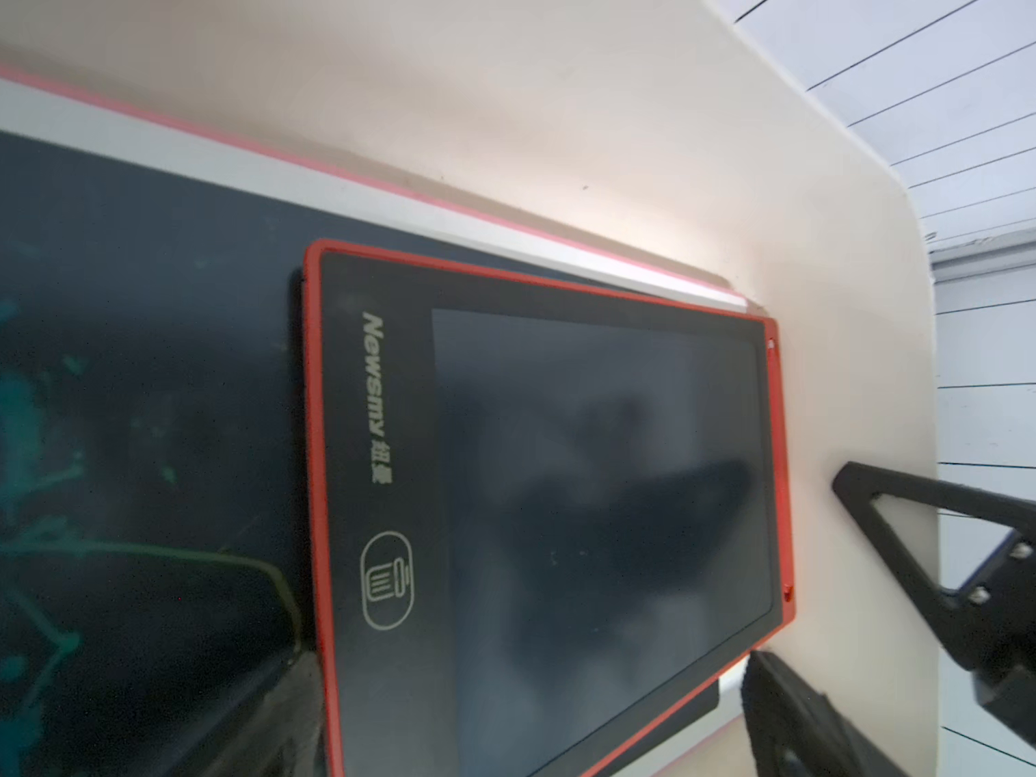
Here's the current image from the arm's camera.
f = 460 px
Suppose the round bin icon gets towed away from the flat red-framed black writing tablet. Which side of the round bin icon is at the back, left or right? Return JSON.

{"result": "right"}

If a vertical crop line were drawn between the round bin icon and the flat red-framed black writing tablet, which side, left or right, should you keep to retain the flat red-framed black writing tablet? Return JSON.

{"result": "right"}

